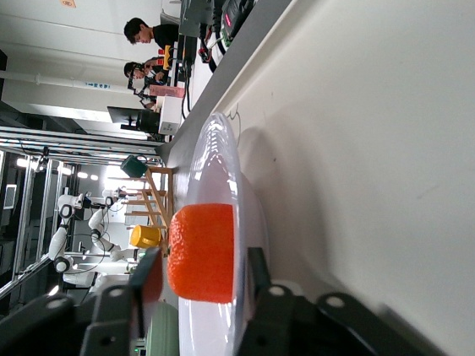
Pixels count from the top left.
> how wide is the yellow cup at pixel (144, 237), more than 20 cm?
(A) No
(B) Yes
A
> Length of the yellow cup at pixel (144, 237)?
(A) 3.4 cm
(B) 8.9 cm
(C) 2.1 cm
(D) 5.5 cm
B
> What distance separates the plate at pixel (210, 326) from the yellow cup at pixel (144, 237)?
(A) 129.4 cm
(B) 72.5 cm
B
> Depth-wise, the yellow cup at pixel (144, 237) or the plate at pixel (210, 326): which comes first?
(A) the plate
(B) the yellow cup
A
